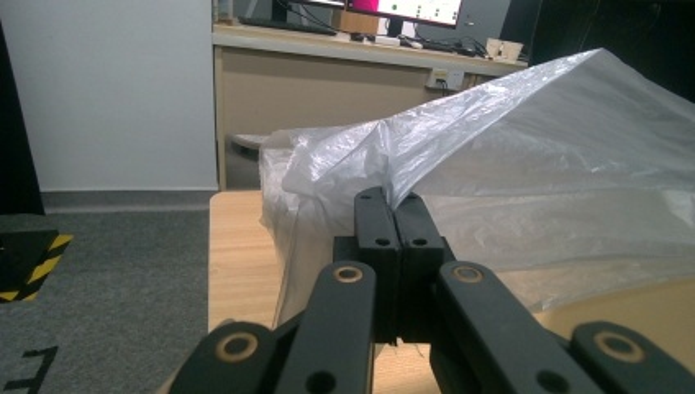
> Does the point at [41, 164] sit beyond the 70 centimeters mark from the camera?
Yes.
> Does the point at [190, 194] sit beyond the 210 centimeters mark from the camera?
No.
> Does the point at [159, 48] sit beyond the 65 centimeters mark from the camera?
Yes.
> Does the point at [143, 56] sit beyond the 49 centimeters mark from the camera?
Yes.
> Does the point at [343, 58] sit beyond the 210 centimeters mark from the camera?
No.
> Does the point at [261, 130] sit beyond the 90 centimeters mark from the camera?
Yes.
